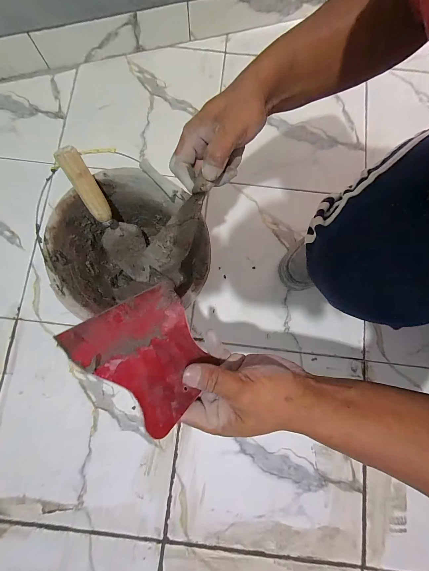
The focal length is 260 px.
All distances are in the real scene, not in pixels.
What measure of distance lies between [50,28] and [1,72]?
0.192m

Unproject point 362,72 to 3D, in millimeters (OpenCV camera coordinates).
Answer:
(173, -249, 296)

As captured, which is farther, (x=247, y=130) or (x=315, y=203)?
(x=315, y=203)

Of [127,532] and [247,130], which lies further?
[127,532]

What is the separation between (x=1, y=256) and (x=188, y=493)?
68.6 cm

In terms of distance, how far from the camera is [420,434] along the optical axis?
213mm

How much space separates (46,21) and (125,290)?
701 millimetres

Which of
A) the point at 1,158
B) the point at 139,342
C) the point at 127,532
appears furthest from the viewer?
the point at 1,158

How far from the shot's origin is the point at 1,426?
55.0 centimetres

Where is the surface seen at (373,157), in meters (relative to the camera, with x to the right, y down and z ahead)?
(0.412, -0.336, 0.667)

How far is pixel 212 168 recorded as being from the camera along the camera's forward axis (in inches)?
10.41

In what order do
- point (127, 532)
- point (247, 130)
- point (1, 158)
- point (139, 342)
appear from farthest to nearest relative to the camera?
point (1, 158) > point (127, 532) > point (247, 130) > point (139, 342)

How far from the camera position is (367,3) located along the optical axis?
0.244m

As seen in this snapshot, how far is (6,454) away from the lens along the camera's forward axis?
536mm

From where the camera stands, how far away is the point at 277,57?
0.260 m

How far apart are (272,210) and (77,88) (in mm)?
604

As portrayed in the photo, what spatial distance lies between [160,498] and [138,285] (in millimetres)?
451

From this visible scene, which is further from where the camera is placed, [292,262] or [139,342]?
[292,262]

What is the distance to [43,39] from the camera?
2.108 feet

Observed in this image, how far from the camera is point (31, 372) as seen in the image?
0.574 metres

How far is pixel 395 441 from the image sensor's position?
0.706ft

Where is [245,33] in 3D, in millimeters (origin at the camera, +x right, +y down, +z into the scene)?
(88, -722, 718)

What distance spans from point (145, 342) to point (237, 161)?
23.4cm
